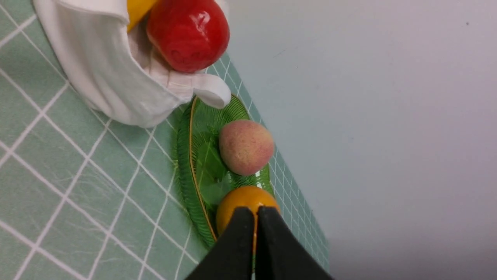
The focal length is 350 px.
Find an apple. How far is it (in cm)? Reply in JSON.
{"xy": [187, 24], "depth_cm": 32.1}
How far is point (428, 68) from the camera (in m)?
0.619
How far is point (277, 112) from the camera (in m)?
0.719
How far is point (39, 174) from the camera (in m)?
0.234
